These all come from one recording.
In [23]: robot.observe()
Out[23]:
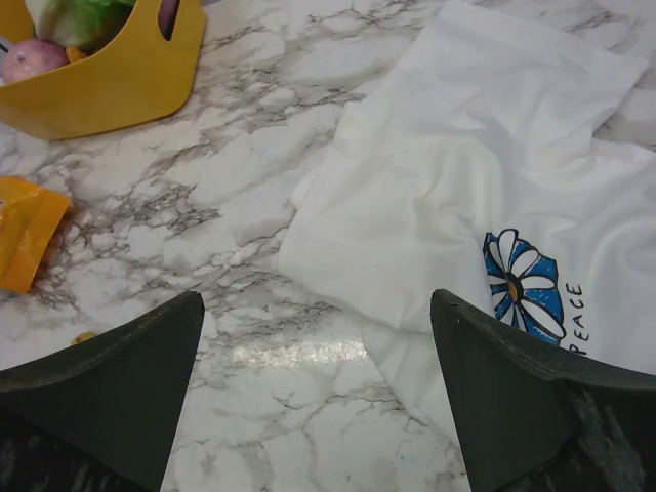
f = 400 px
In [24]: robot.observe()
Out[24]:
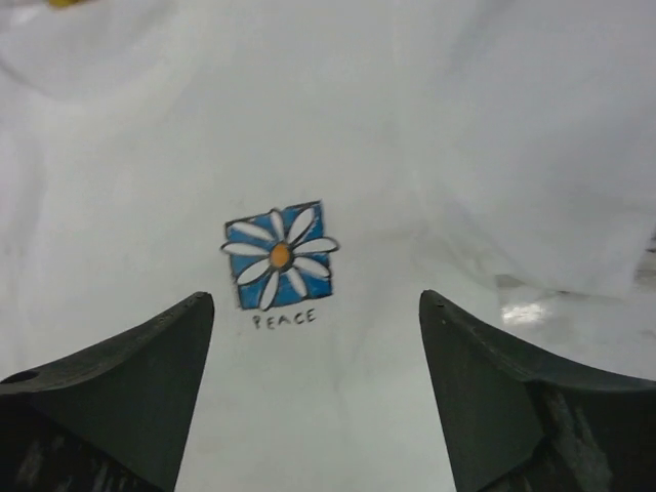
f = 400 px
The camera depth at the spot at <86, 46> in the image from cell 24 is 29.7cm.
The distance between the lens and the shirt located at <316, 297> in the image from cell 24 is 29.3cm.
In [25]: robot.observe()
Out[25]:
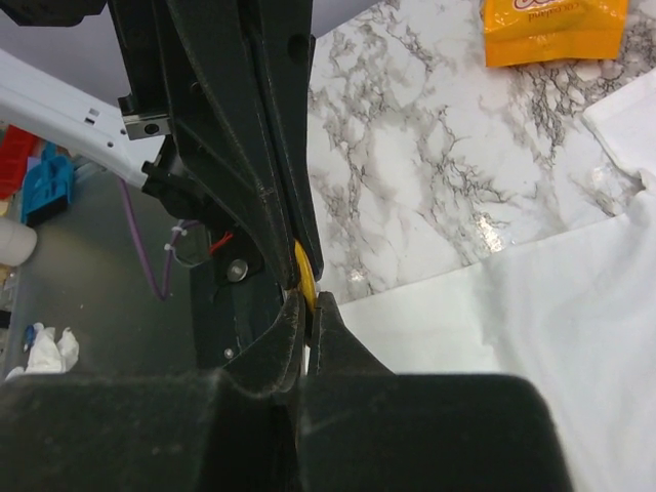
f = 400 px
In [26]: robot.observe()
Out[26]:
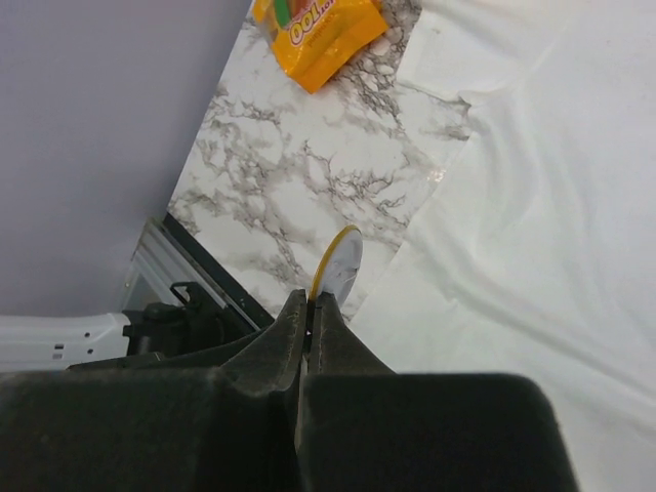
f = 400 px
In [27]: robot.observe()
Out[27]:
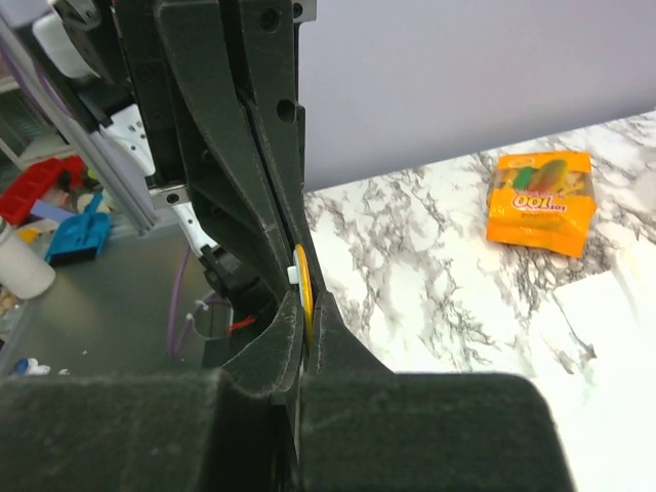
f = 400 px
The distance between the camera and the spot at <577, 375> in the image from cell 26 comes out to 31.8cm.
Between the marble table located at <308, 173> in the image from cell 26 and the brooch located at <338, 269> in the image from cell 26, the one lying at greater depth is the marble table.
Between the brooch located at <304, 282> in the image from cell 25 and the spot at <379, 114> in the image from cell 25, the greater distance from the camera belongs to the spot at <379, 114> in the image from cell 25.
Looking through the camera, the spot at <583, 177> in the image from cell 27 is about 57.5cm away.
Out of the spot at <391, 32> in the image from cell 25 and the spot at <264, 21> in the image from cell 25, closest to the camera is the spot at <264, 21> in the image from cell 25.
